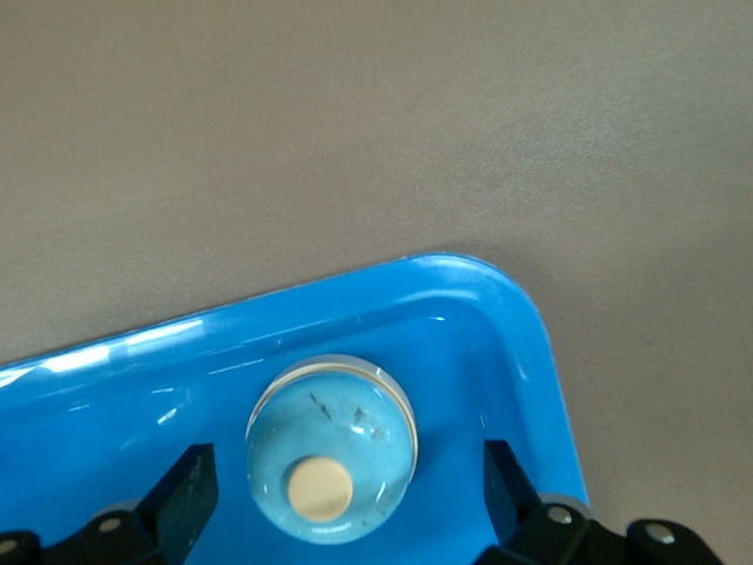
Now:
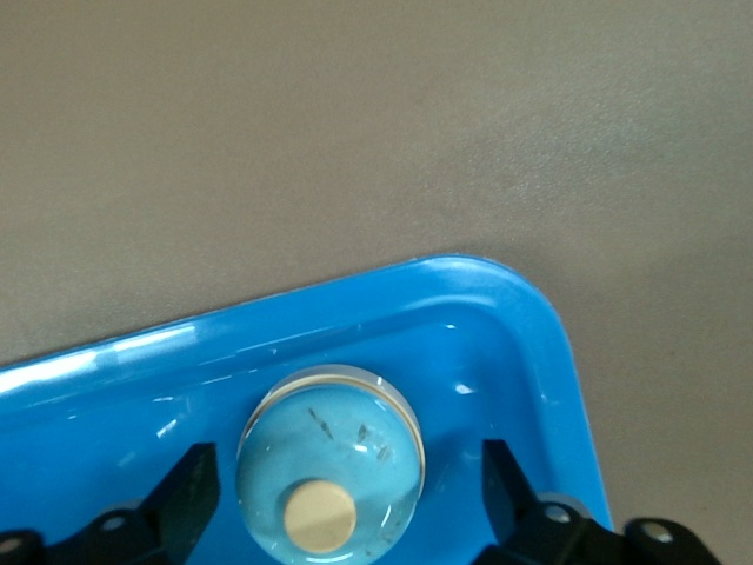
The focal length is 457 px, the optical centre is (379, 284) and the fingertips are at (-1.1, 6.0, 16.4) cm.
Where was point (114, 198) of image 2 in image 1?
[131, 202]
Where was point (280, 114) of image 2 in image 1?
[282, 123]
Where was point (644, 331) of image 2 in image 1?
[622, 322]
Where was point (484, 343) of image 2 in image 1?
[470, 334]
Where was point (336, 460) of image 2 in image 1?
[334, 439]
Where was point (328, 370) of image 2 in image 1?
[328, 359]
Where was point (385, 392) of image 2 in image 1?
[381, 380]
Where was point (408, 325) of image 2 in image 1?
[403, 317]
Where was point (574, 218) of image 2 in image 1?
[556, 217]
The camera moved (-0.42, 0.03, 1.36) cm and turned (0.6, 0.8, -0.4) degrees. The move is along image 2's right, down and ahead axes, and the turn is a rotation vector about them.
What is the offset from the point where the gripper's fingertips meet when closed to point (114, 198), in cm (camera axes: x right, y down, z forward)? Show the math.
In image 1: (131, 202)
Lens distortion: small
With the camera's turn undone = (131, 202) rotated by (-0.6, -0.8, 0.4) degrees = (124, 205)
Disparity in x = 124 - 114 = 10 px
Pixels from centre = 124 - 379 = -255 px
Depth = (focal length * move right - pixels from centre * move ahead) / disparity = (457 * (-0.42) - (-255) * 1.36) / 10 = (-191.94 - (-346.8)) / 10 = 154.86 / 10 = 15.5 cm
Right of the camera = (x - centre x) * depth / focal length = (114 - 379) * 15.5 / 457 = -9.0 cm
Down from the camera = (y - centre y) * depth / focal length = (198 - 284) * 15.5 / 457 = -2.9 cm
Offset = (right, down, depth) - fingertips = (-9.0, -2.9, 15.5) - (-1.1, 6.0, 16.4) = (-7.9, -8.9, -0.9) cm
Between the fingers? no
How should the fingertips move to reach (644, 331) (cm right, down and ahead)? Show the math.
In image 1: (622, 322)
Lens distortion: small
With the camera's turn undone = (622, 322) rotated by (-0.6, -0.8, 0.4) degrees = (614, 328)
Disparity in x = 614 - 644 = -30 px
Pixels from centre = 614 - 379 = 235 px
Depth = (focal length * move right - pixels from centre * move ahead) / disparity = (457 * (-0.42) - 235 * 1.36) / (-30) = (-191.94 - 319.6) / (-30) = -511.54 / (-30) = 17.1 cm
Right of the camera = (x - centre x) * depth / focal length = (644 - 379) * 17.1 / 457 = 9.9 cm
Down from the camera = (y - centre y) * depth / focal length = (331 - 284) * 17.1 / 457 = 1.8 cm
Offset = (right, down, depth) - fingertips = (9.9, 1.8, 17.1) - (-1.1, 6.0, 16.4) = (11.0, -4.2, 0.7) cm
Between the fingers? no
